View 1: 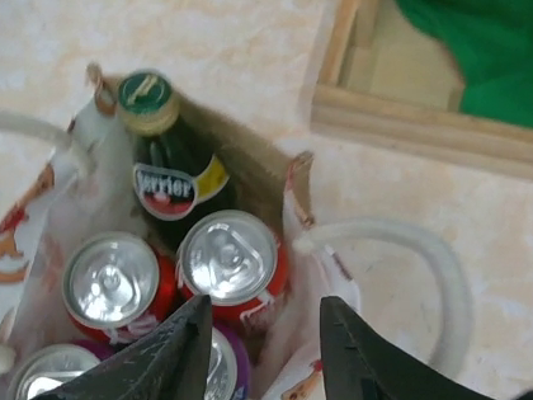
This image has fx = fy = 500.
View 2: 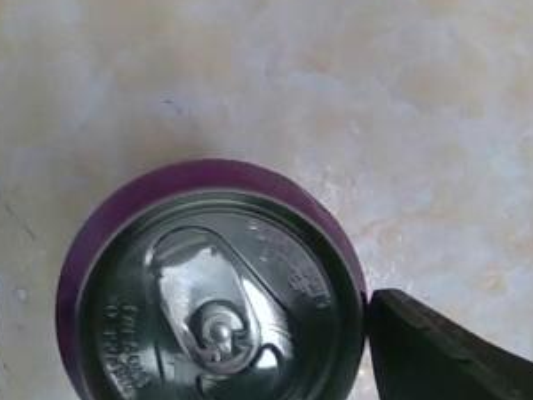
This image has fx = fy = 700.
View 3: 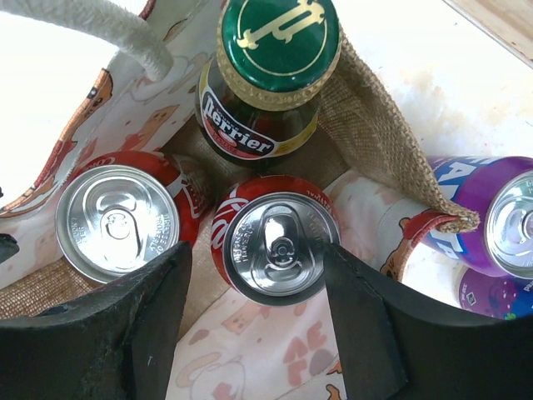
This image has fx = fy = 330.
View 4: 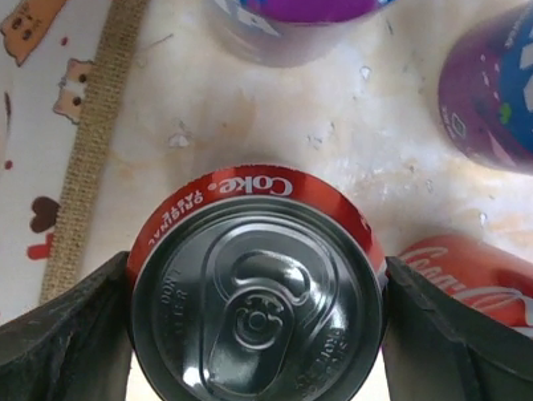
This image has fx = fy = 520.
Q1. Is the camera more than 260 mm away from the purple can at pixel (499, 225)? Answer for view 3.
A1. no

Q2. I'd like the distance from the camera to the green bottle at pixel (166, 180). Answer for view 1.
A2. approximately 279 mm

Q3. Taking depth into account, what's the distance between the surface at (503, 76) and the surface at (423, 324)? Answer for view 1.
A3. approximately 218 mm

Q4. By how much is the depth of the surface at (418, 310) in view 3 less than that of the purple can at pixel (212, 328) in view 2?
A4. 54 mm

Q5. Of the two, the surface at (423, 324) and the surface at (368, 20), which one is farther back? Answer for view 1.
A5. the surface at (368, 20)

